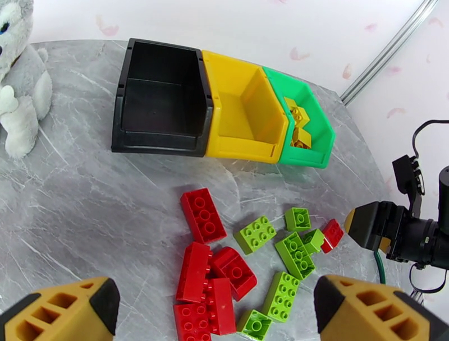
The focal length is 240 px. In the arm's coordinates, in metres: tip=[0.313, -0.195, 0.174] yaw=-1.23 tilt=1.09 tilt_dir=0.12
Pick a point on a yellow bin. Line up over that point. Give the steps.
Yellow bin: pixel (250, 121)
Where the gripper would land: (157, 298)
Gap right in the picture ≈ 0.128 m
Gap up in the picture ≈ 0.295 m
Picture right, in the arm's axes = (cos(yaw), sin(yaw)) = (cos(-1.23), sin(-1.23)) = (0.334, -0.942)
Picture up, in the arm's axes = (-sin(yaw), cos(yaw)) = (0.942, 0.334)
Move = gap right × picture right + gap up × picture up = 0.128 × (0.334, -0.942) + 0.295 × (0.942, 0.334) = (0.321, -0.022) m
Target = tip + move = (0.313, -0.195) + (0.321, -0.022) = (0.634, -0.217) m
Length of the move = √(0.321² + (-0.022)²) = 0.322 m
Lined up to begin with (within 0.02 m)? 0.322 ≥ 0.02, so no
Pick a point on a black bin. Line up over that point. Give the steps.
Black bin: pixel (164, 103)
Where the gripper would land: (157, 298)
Gap right in the picture ≈ -0.024 m (measured parallel to the ground, though from here the point appears right of the landing spot)
Gap up in the picture ≈ 0.282 m
Picture right, in the arm's axes = (cos(yaw), sin(yaw)) = (cos(-1.23), sin(-1.23)) = (0.334, -0.942)
Picture up, in the arm's axes = (-sin(yaw), cos(yaw)) = (0.942, 0.334)
Move = gap right × picture right + gap up × picture up = -0.024 × (0.334, -0.942) + 0.282 × (0.942, 0.334) = (0.258, 0.117) m
Target = tip + move = (0.313, -0.195) + (0.258, 0.117) = (0.571, -0.078) m
Length of the move = √(0.258² + 0.117²) = 0.283 m
Lined up to begin with (within 0.02 m)? 0.283 ≥ 0.02, so no
